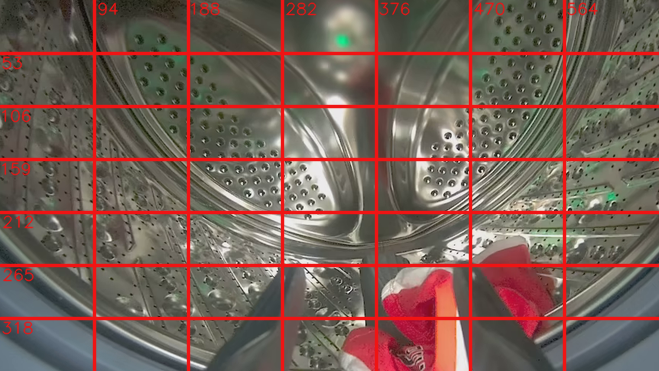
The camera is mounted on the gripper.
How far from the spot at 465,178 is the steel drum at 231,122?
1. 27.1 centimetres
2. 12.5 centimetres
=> 1
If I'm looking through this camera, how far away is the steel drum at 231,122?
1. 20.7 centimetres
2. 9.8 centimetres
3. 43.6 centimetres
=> 3
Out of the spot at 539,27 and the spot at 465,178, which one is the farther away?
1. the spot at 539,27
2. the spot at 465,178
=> 2
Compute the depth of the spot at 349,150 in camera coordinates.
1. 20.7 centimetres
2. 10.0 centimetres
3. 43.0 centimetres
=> 3
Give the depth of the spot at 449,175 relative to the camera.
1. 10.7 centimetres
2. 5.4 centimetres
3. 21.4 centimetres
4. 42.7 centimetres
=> 4
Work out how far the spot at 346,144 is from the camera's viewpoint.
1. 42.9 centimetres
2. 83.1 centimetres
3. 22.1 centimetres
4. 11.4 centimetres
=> 1
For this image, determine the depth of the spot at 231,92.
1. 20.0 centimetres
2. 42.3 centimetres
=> 2
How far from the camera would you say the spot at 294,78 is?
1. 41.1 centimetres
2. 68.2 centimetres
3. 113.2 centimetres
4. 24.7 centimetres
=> 1
